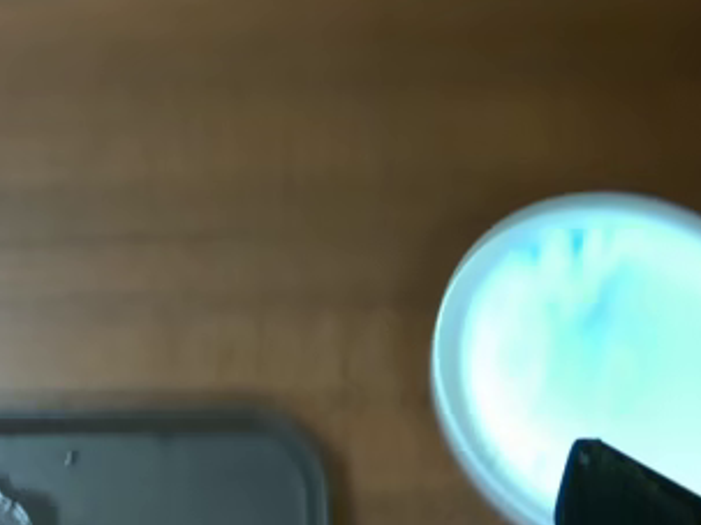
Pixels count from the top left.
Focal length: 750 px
**Estimate how far from the lens the spot @ (630, 361) is. Tell me briefly.**
About 0.449 meters from the camera.

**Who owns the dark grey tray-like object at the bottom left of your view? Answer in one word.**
Unknown

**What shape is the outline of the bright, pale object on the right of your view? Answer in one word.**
Round

**Please tell me the depth of the spot at (426, 116) as seen from the camera. Tell me briefly.**
Roughly 0.520 meters from the viewpoint.

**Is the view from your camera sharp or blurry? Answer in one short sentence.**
The view is blurry, and part of it is overexposed.

